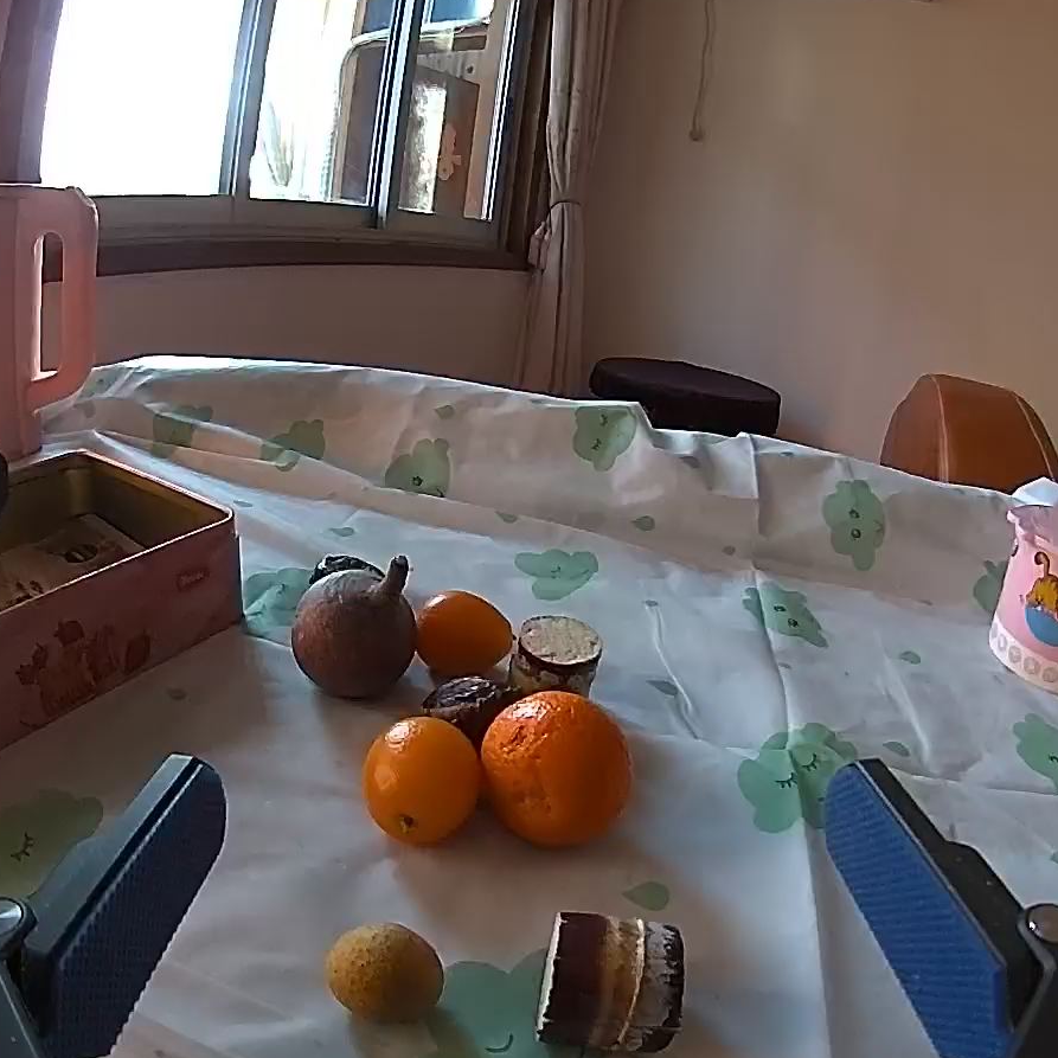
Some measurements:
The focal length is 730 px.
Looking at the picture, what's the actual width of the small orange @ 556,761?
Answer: Something like 1.7in.
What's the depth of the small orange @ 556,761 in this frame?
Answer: 7.7in.
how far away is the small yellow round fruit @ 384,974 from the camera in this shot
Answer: Looks like 5.6in.
